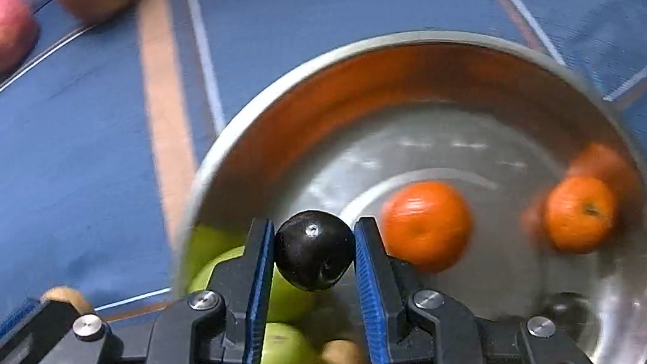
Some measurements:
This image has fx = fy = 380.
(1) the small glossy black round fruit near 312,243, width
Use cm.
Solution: 2.5 centimeters
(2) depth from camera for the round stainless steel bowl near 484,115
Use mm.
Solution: Estimated at 181 millimeters.
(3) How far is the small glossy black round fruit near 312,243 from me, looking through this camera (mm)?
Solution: 111 millimeters, roughly.
